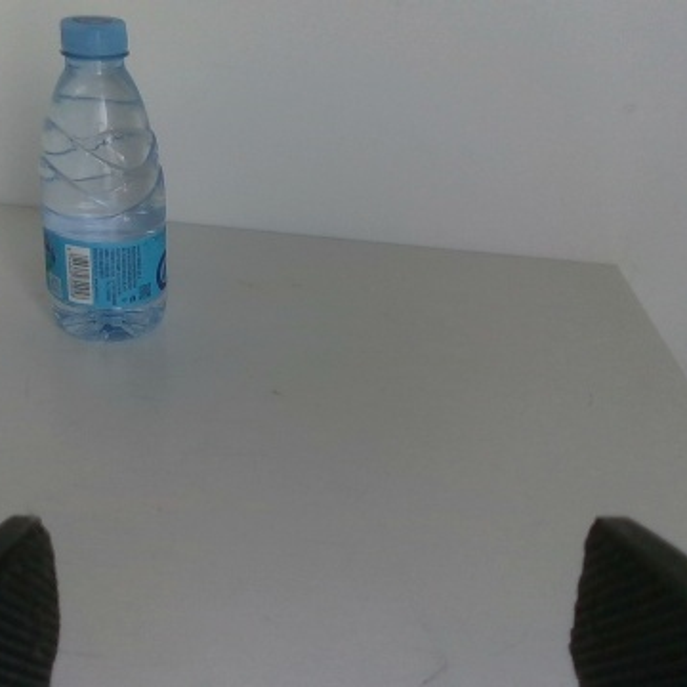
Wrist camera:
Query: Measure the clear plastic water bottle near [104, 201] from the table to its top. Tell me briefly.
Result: It's 16.4 centimetres tall.
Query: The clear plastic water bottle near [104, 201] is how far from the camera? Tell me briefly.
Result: Depth: 45.4 centimetres.
